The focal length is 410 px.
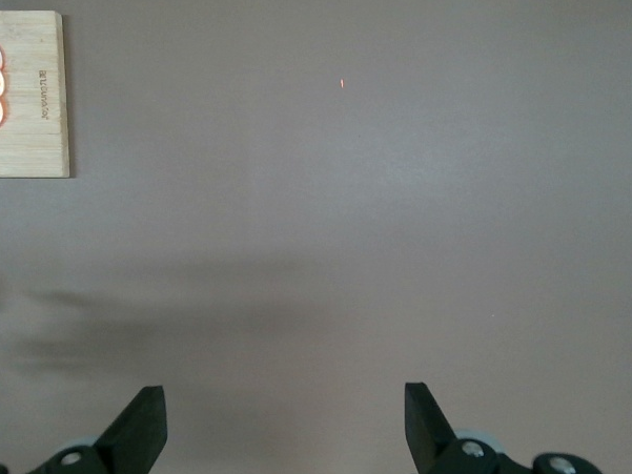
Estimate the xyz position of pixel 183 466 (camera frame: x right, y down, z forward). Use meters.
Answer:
(-0.214, 0.371, 0.645)

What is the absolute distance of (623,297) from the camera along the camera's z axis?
1.980 feet

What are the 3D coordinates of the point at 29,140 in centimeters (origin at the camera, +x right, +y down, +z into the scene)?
(-42.9, -14.5, 60.4)

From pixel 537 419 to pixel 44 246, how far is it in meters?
0.813

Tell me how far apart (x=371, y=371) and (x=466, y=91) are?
43.9 cm

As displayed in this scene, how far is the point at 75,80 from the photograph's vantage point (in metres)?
0.608

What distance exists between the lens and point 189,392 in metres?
0.636

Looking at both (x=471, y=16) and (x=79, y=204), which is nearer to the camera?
(x=471, y=16)

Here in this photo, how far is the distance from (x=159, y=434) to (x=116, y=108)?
58.7 cm

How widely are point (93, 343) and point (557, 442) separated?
74.5cm

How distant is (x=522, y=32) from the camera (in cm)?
58.2

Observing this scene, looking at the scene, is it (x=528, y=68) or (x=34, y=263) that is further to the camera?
(x=34, y=263)

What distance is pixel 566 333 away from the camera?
24.03 inches

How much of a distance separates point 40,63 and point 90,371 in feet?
1.564

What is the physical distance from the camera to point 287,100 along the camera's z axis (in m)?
0.600

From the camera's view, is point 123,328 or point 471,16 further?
point 123,328

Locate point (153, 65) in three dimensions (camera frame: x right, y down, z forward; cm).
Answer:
(-24.2, -25.5, 60.3)

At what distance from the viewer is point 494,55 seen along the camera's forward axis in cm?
58.5

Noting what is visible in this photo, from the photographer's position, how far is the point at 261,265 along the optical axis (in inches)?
24.35

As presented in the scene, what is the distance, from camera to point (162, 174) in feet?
2.014

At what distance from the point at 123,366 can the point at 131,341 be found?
44 millimetres
